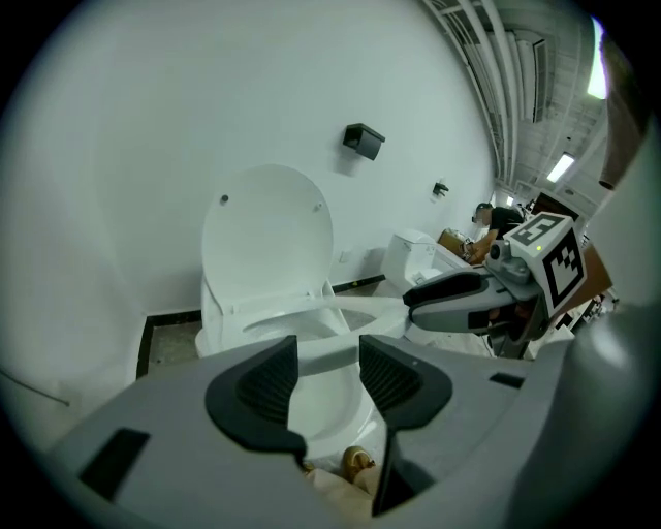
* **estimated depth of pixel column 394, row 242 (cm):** 100.3
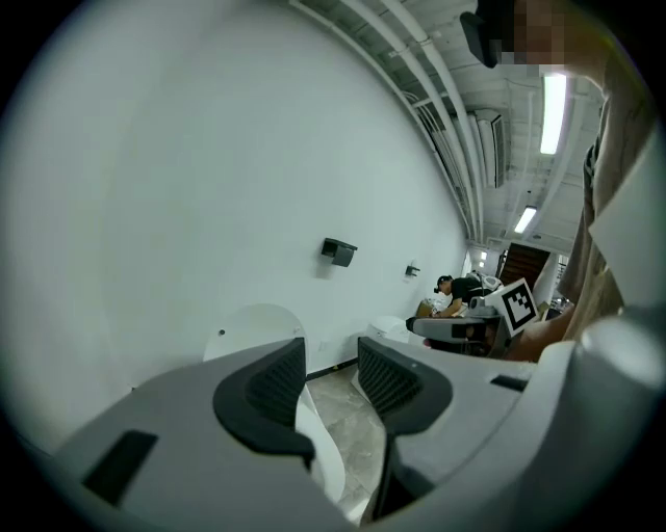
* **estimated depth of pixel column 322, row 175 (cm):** 77.8
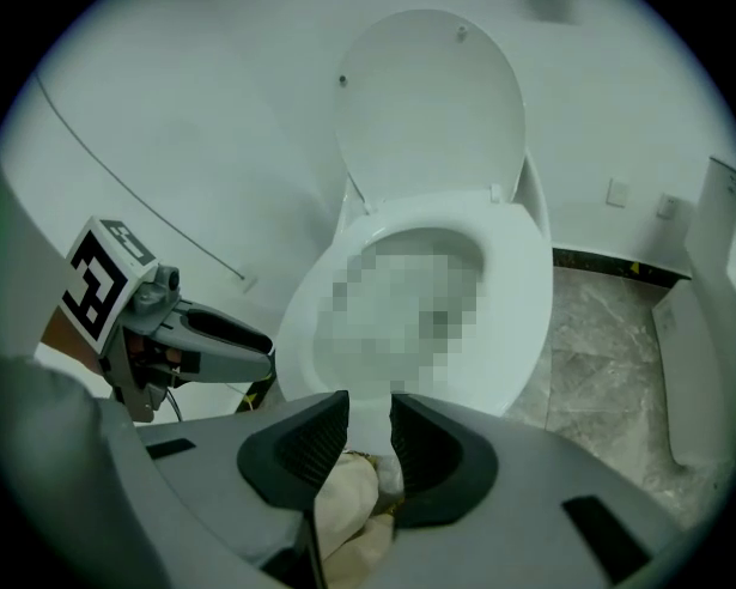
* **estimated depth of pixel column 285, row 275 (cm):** 84.3
